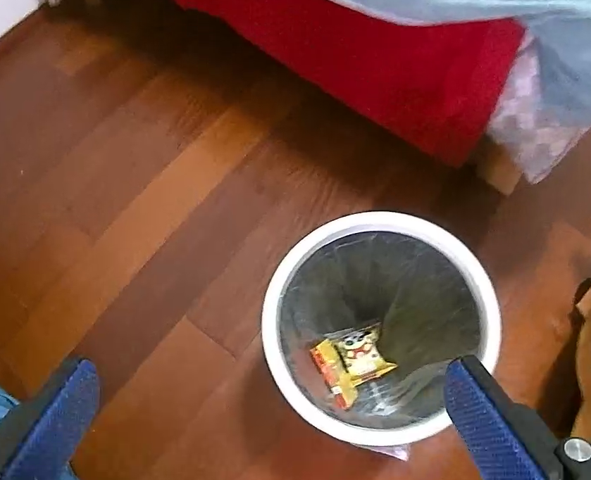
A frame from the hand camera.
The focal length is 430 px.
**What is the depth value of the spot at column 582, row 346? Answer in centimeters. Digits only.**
55.3

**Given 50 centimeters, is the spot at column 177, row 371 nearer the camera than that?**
No

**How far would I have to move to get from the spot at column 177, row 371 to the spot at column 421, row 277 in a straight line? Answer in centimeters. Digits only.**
41.4

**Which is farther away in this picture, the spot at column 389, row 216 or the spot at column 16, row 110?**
spot at column 16, row 110

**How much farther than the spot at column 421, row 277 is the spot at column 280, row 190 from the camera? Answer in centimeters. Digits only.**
30.7

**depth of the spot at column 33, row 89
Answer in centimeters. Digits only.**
99.8

